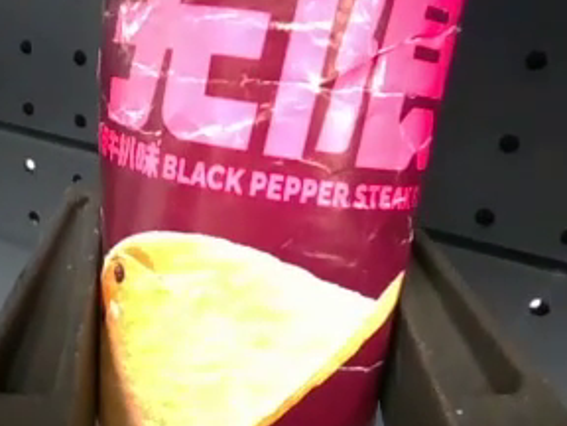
Need the farther of the spot at (321, 294) and the spot at (522, 162) from the camera.
Answer:
I'd go with the spot at (522, 162).
From where the camera stands, is the spot at (434, 213) or the spot at (343, 405) closer?
Answer:
Pretty sure it's the spot at (343, 405).
checking depth order, the spot at (302, 281) or the spot at (479, 42) nearer the camera?
Answer:
The spot at (302, 281) is closer to the camera.
The spot at (302, 281) to the spot at (430, 215), how far? No need to be exact.
Answer:
It's about 14 cm.
Depth to the spot at (430, 215), please. No need to be exact.
Answer:
Around 22 cm.
Now find how far the spot at (343, 405) is from the spot at (479, 42). No need to be exact.
Answer:
My estimate is 13 cm.
